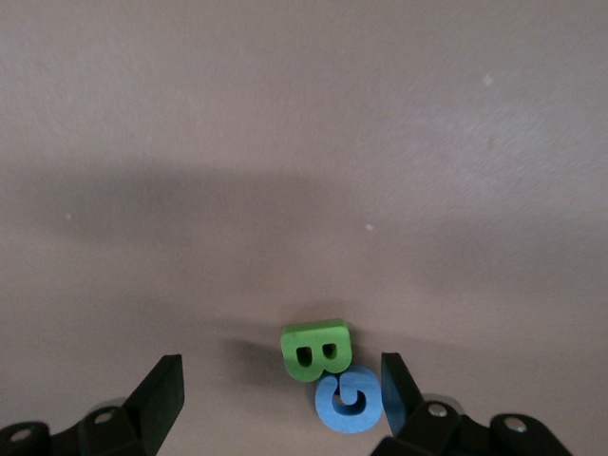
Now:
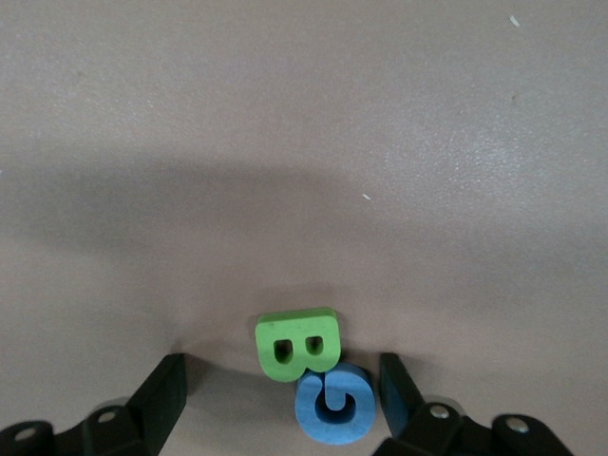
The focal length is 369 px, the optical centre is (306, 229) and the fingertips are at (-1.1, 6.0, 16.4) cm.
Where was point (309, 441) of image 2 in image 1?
[327, 429]
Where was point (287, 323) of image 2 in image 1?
[306, 333]
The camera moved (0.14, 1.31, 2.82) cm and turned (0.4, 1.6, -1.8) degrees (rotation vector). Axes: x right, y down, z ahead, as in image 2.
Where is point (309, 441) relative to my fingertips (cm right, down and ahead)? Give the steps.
Same point in image 1: (327, 429)
Lens distortion: small
Corrected for the turn = (327, 429) rotated by (-0.4, -1.6, 1.8) degrees = (310, 433)
Parallax in y = 433 − 441 = -8 px, too small to triangulate
Depth by eye ≈ 15.3 cm
Right of the camera = (x − centre x) × depth / focal length = (309 − 306) × 15.3 / 369 = 0.1 cm
Down from the camera = (y − centre y) × depth / focal length = (441 − 229) × 15.3 / 369 = 8.8 cm
From the fingertips = (right, down, depth) − fingertips = (0.1, 8.8, 15.3) − (-1.1, 6.0, 16.4) = (1.2, 2.8, -1.1) cm
Would the fingertips close on that exact spot? no
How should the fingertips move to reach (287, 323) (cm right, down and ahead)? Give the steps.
Same point in image 1: (306, 333)
Lens distortion: small
Corrected for the turn = (306, 333) rotated by (-0.4, -1.6, 1.8) degrees = (292, 336)
Parallax in y = 336 − 323 = 13 px
Pixels from centre = 336 − 229 = 107 px
Depth = (focal length × move down − pixels from centre × move ahead) / parallax = (369 × 1.31 − 107 × 2.82) / 13 = (483.39 − 301.74) / 13 = 181.65 / 13 = 14.0 cm
Right of the camera = (x − centre x) × depth / focal length = (287 − 306) × 14.0 / 369 = -0.7 cm
Down from the camera = (y − centre y) × depth / focal length = (323 − 229) × 14.0 / 369 = 3.6 cm
From the fingertips = (right, down, depth) − fingertips = (-0.7, 3.6, 14.0) − (-1.1, 6.0, 16.4) = (0.4, -2.4, -2.4) cm
Would the fingertips close on that exact spot? no
